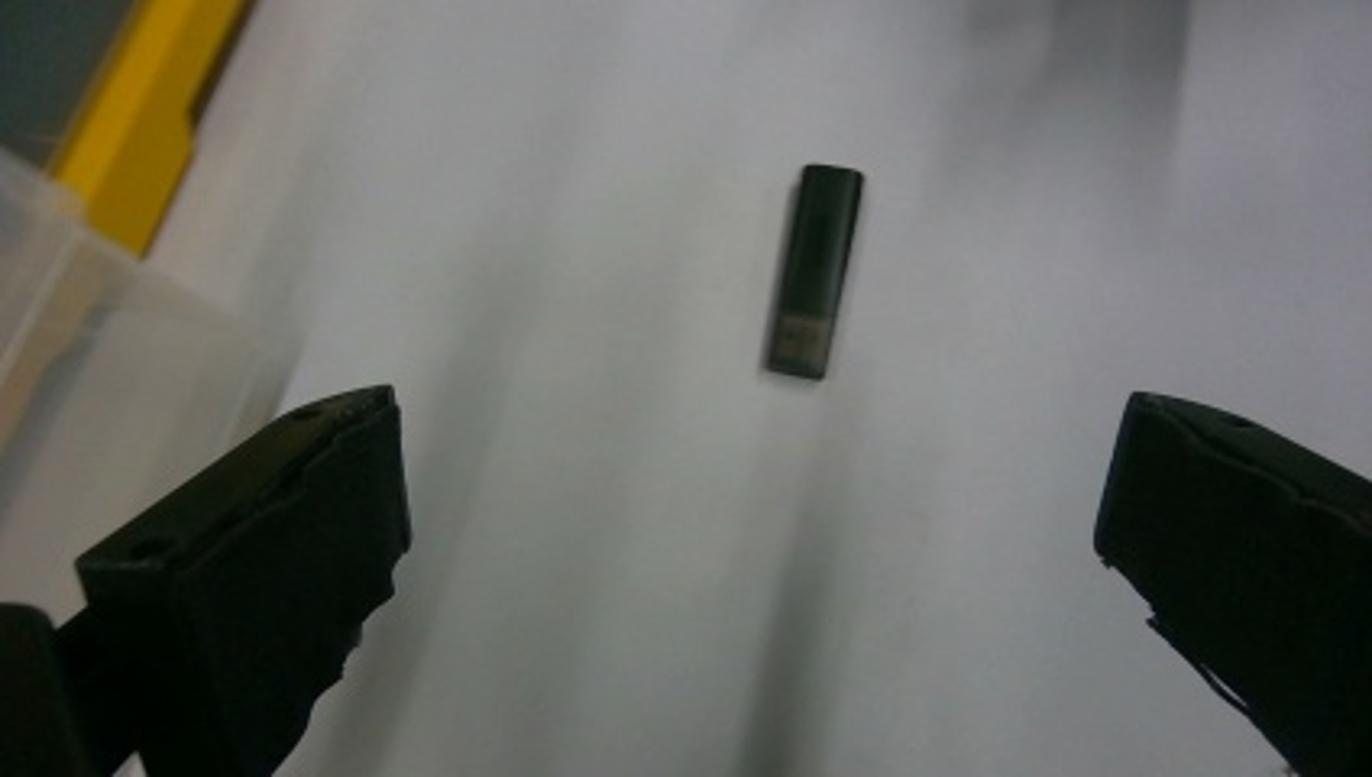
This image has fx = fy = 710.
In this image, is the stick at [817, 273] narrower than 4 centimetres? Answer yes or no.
Yes
